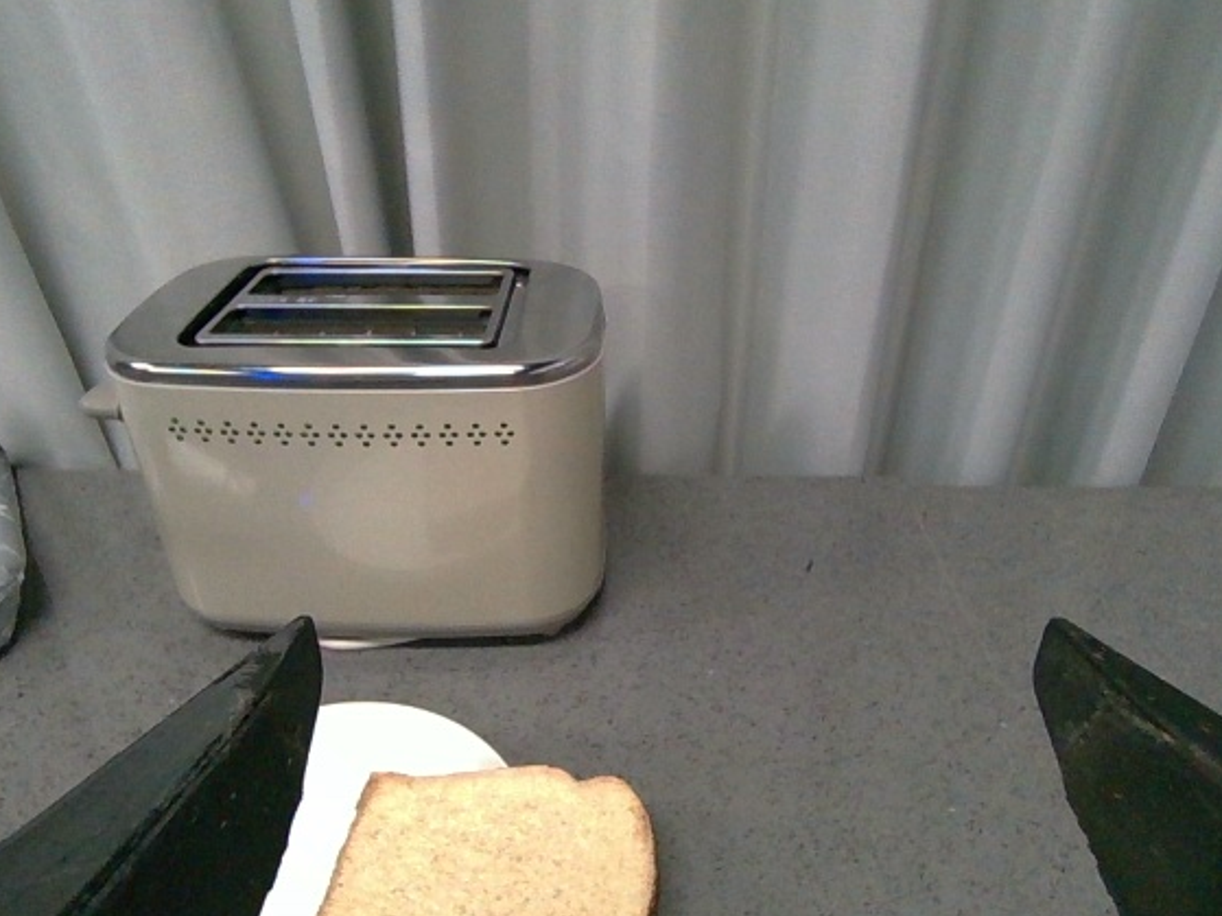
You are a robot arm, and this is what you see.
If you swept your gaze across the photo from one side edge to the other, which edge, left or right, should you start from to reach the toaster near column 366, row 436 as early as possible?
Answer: left
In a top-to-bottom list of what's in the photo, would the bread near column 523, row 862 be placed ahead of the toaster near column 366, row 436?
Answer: no
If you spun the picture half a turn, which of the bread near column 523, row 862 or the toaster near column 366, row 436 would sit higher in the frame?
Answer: the bread
